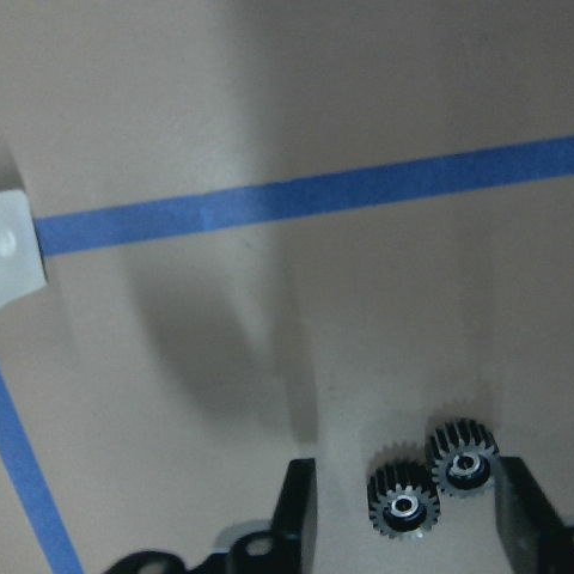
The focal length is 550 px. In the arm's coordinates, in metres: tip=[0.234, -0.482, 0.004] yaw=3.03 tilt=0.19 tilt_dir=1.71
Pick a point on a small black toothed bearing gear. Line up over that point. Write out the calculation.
Small black toothed bearing gear: pixel (402, 496)
Going straight down, the gripper lands at: (403, 479)
Error right in the image ~ 0.000 m
Error up in the image ~ -0.007 m
Image right, in the arm's axes = (cos(yaw), sin(yaw)) = (cos(3.03), sin(3.03)) = (-0.994, 0.111)
Image up, in the arm's axes = (-sin(yaw), cos(yaw)) = (-0.111, -0.994)
Move = error right * image right + error up * image up = 0.000 * (-0.994, 0.111) + (-0.007) * (-0.111, -0.994) = (0.001, 0.007) m
Target = tip + move = (0.234, -0.482) + (0.001, 0.007) = (0.235, -0.475) m
Distance to move = sqrt(0.001**2 + 0.007**2) = 0.007 m
Lined up before the move (within 0.02 m)? 0.007 < 0.02, so yes
